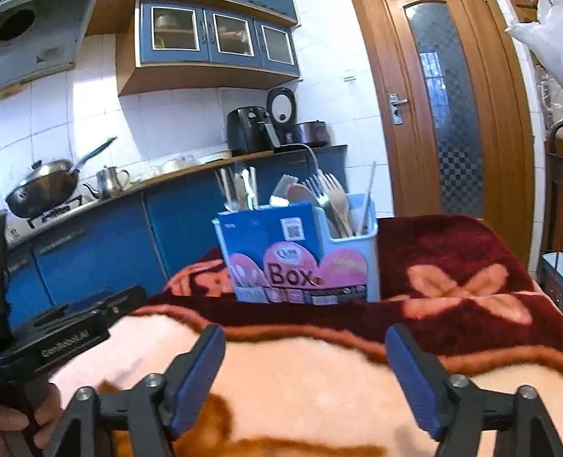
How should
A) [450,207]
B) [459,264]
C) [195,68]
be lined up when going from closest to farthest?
[459,264], [195,68], [450,207]

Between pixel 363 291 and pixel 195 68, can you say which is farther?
pixel 195 68

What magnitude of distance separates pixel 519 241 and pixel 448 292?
1315 millimetres

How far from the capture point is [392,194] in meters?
1.462

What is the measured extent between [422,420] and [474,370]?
134 millimetres

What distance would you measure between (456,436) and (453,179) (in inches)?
58.92

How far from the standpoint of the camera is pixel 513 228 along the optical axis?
1022 mm

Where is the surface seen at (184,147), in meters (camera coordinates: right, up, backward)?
(-0.540, 0.453, -1.352)

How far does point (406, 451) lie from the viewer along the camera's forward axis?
10.0cm

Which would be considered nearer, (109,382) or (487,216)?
(109,382)

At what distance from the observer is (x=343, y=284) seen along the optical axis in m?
0.274

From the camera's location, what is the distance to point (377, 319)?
0.236m

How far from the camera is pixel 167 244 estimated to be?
2.610 ft

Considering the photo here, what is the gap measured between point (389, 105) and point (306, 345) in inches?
57.72

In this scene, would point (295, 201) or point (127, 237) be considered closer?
point (295, 201)

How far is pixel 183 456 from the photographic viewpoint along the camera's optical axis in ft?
0.407

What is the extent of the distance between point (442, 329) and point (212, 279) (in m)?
0.354

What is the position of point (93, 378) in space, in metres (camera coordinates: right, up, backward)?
(-0.228, -0.165, -0.216)

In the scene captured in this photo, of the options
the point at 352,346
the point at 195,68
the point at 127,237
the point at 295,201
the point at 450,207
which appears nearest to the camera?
the point at 352,346

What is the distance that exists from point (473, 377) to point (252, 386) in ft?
0.576

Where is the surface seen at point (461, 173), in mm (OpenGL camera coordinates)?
(951, 327, -1165)

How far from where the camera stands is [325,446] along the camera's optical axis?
12.0cm

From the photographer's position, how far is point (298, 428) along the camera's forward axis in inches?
5.49
